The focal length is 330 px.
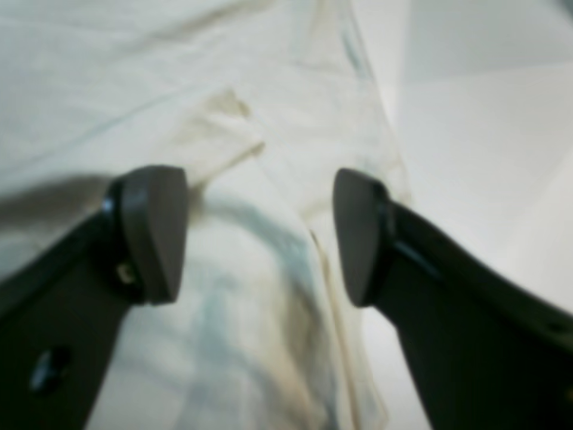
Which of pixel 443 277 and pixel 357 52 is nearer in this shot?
pixel 443 277

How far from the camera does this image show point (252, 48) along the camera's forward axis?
0.218 meters

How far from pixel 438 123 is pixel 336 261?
12.0cm

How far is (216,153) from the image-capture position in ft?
0.657

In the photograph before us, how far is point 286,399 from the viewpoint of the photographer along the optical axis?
187 mm

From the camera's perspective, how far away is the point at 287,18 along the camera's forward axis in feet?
0.745

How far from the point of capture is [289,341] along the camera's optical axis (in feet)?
0.629

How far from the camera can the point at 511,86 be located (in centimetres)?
24.8

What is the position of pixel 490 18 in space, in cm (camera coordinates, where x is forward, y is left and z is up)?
(25.5, -15.1, 14.6)

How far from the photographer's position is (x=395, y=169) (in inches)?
8.72

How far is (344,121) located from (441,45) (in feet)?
0.319

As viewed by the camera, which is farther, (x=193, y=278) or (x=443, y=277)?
(x=193, y=278)

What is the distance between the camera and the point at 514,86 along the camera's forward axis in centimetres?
24.8

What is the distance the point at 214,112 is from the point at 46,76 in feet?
0.345

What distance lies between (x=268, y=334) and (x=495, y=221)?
6.59 inches

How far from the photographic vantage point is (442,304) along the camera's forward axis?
0.227 feet

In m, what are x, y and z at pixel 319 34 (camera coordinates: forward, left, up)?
(0.229, -0.022, 0.125)

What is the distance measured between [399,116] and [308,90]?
64 millimetres

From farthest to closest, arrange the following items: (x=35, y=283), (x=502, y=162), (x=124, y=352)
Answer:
1. (x=502, y=162)
2. (x=124, y=352)
3. (x=35, y=283)

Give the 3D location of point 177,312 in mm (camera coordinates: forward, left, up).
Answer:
(182, 62, -55)

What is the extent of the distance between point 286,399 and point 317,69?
0.682 feet

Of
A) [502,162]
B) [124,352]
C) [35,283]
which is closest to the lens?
[35,283]
